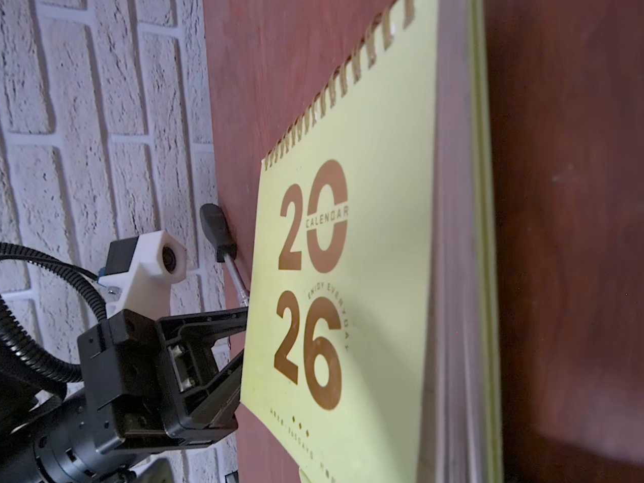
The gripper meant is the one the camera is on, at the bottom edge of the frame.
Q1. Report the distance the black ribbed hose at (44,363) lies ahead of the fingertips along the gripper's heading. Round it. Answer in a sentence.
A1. In the gripper's forward direction, the gap from the tips to the black ribbed hose at (44,363) measures 4 in.

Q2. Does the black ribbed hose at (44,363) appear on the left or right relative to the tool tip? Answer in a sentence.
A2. Relative to the end effector, the black ribbed hose at (44,363) falls on the left.

